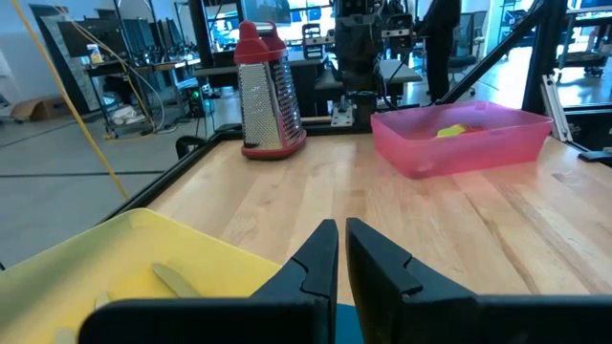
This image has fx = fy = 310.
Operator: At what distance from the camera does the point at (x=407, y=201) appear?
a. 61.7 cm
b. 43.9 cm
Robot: b
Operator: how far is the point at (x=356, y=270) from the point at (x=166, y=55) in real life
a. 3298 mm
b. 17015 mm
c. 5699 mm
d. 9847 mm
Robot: c
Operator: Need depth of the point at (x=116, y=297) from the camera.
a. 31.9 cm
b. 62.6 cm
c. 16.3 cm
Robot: a
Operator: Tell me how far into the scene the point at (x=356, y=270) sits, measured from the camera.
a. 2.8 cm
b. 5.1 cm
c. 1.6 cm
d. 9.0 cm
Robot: d
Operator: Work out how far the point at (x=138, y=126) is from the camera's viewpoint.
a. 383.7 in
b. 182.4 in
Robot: b
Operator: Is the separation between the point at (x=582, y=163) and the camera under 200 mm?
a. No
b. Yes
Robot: a
